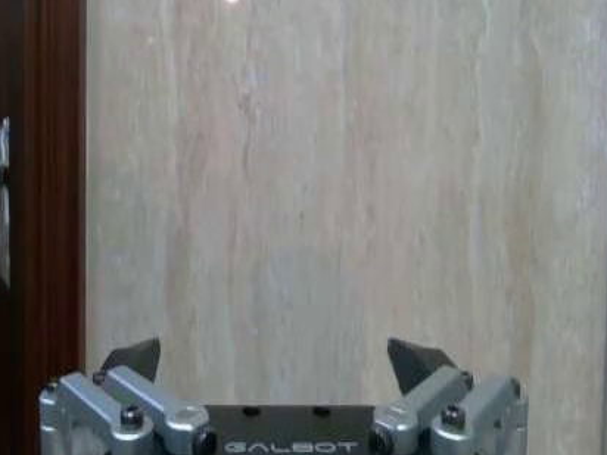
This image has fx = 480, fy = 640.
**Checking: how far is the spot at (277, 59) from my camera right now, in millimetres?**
450 mm.

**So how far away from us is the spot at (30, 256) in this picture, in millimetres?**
421 mm.

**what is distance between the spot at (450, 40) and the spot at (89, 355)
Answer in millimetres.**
421 mm.

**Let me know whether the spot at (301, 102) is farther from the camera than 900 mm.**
No.

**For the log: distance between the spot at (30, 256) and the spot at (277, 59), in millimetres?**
273 mm.

